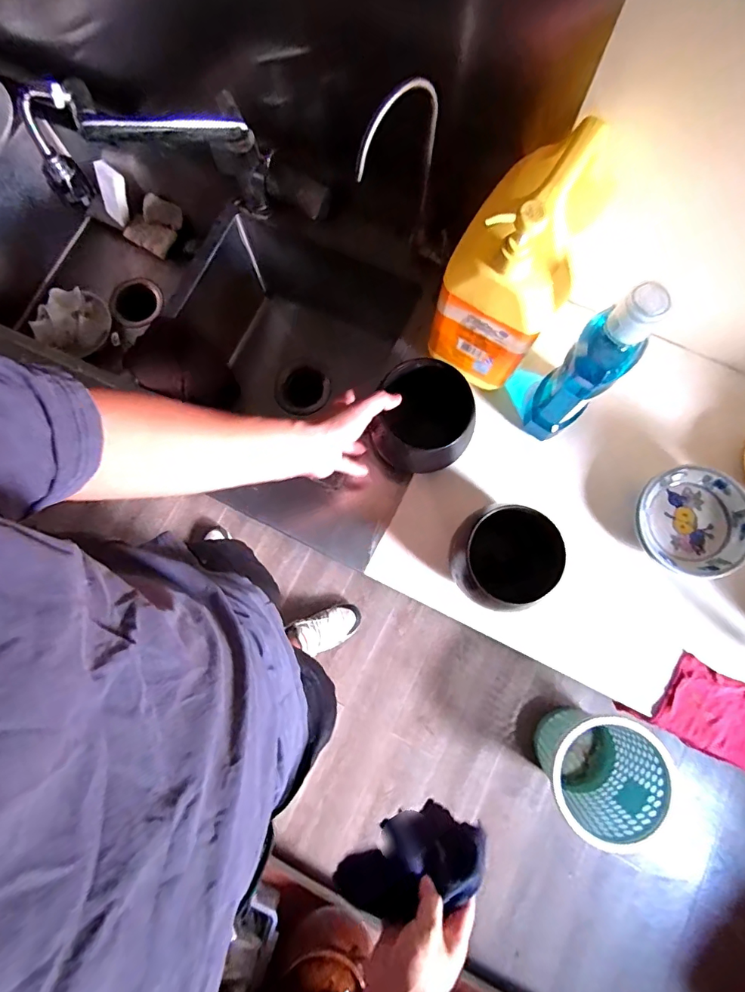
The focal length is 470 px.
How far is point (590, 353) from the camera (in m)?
0.512
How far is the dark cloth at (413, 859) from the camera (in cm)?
57.2
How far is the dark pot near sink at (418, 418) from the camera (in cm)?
64.3
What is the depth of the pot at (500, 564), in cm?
61.8
